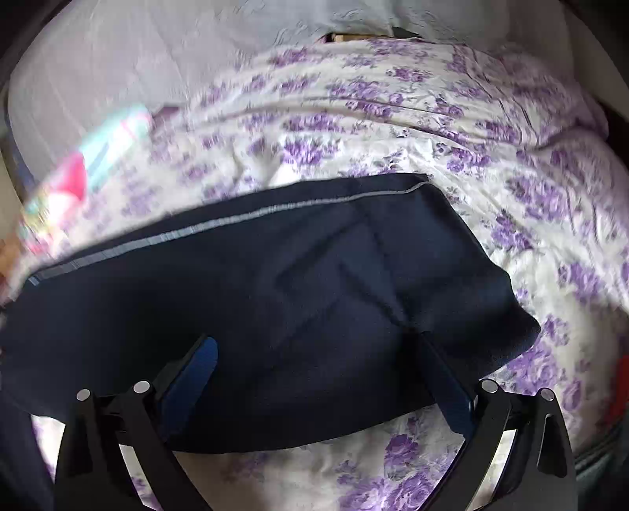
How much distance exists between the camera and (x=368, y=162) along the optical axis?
0.178m

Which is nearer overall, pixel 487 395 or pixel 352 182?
pixel 487 395

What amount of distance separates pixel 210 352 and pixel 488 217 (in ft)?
0.602

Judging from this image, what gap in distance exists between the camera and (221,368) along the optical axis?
0.320 feet

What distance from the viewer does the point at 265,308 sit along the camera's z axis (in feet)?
0.372

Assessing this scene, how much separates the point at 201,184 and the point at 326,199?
145mm

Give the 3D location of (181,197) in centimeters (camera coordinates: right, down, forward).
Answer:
(-13.7, -6.9, 21.2)

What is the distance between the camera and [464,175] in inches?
6.12

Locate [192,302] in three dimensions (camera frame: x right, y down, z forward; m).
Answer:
(-0.068, 0.021, 0.119)

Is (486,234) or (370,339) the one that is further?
(486,234)

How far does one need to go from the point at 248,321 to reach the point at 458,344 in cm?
10.1

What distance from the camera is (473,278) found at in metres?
0.108

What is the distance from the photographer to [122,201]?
0.254 metres

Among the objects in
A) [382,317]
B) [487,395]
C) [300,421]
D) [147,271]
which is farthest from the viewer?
[147,271]

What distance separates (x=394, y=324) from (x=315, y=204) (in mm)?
92

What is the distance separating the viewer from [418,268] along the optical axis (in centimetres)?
11.9

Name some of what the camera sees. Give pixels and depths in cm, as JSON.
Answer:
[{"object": "pants", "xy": [256, 295], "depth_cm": 11.8}]

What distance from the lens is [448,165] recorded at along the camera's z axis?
0.163m
